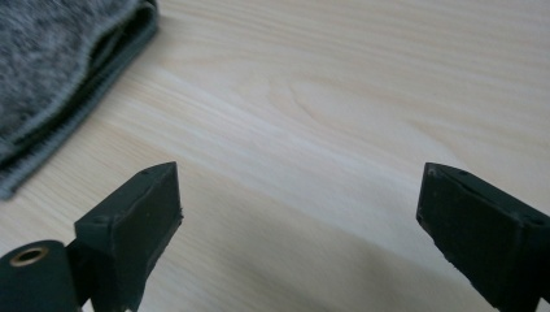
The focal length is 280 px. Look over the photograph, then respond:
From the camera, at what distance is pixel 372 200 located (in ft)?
0.424

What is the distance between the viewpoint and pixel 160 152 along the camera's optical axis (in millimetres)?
148

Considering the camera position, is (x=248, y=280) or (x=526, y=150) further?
(x=526, y=150)

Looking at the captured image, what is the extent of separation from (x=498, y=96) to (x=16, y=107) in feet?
0.873

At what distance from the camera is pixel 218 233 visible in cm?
12.6

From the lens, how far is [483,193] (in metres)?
0.070

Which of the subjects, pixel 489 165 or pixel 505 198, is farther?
pixel 489 165

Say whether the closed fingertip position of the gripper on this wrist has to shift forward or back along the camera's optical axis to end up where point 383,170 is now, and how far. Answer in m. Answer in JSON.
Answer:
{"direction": "forward", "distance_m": 0.024}

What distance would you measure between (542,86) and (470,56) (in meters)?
0.040

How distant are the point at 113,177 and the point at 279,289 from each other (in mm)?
98

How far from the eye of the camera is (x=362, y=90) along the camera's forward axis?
162 mm

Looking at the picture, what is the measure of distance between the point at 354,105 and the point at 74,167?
0.502 feet

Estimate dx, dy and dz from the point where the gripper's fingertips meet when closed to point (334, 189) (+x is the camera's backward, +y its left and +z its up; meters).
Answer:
(-0.021, -0.019, -0.009)

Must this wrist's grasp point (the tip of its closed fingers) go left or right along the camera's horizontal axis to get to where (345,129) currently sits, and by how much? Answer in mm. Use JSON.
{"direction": "right", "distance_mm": 29}

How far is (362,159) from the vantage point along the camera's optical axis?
140mm

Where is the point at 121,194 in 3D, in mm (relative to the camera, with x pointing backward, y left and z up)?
(-69, 38, -10)

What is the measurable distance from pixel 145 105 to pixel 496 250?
0.169 m

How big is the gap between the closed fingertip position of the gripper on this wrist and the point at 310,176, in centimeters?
2.6

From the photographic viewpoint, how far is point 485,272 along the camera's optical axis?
68mm

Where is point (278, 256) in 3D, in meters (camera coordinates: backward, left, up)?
(-0.119, -0.002, -0.043)

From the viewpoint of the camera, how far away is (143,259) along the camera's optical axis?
2.73 inches

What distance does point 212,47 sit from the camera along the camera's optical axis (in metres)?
0.187

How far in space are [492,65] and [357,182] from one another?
11.6cm

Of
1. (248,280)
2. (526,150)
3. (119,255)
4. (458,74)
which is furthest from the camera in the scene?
(458,74)

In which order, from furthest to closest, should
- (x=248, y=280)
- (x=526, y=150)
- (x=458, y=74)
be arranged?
1. (x=458, y=74)
2. (x=526, y=150)
3. (x=248, y=280)

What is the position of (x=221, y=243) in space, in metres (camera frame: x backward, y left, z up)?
(-0.123, 0.023, -0.038)

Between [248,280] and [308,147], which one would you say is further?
[308,147]
